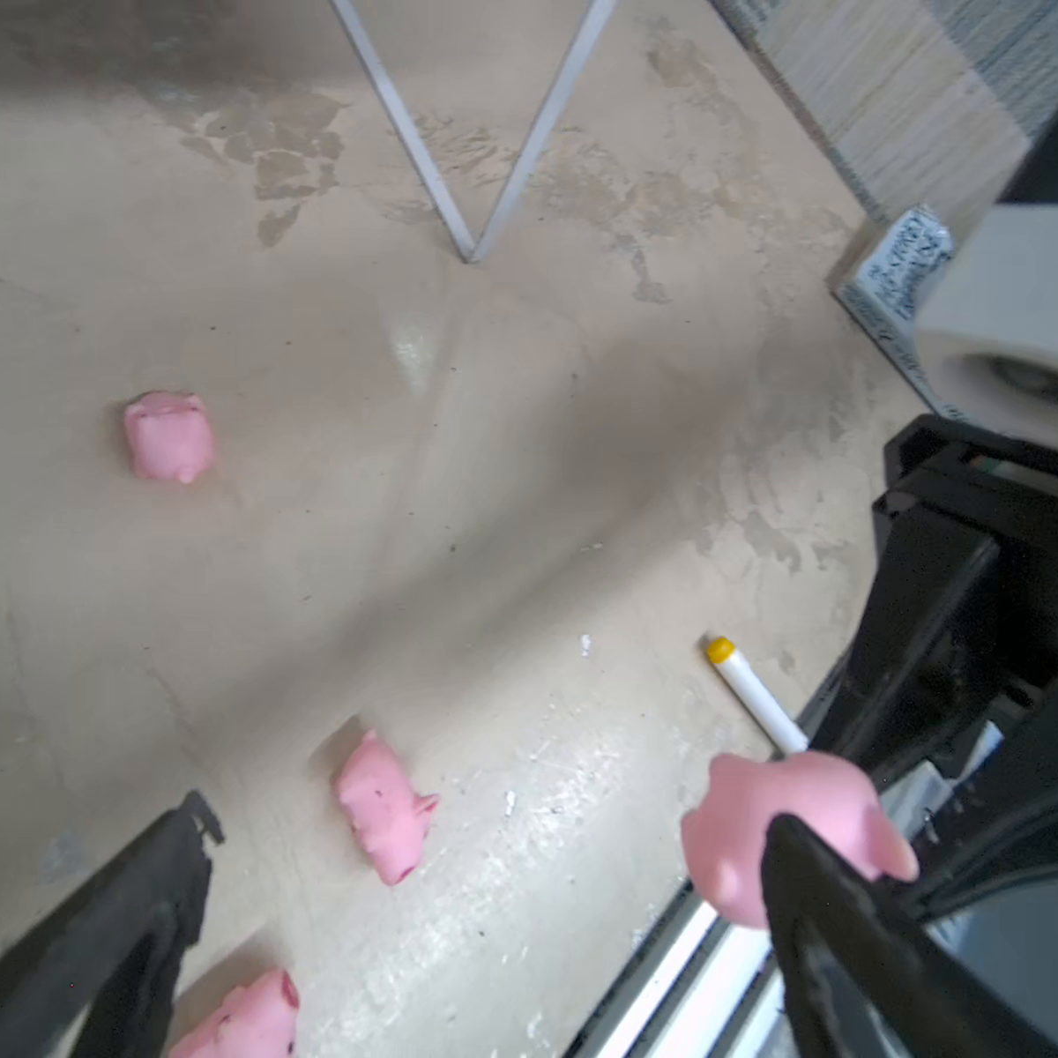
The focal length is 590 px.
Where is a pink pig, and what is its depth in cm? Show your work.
Position in the image: (386, 809)
Edges: (342, 769), (421, 850)
Size in the image = √((421 - 342)² + (850 - 769)²) = 113 px
Actual size ≈ 4.1 cm
Depth = focal length · actual size / size in the image = 590 · 4.1 / 113 = 21.4 cm
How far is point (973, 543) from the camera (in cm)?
13.3
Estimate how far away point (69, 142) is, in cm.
29.0
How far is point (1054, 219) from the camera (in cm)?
8.0
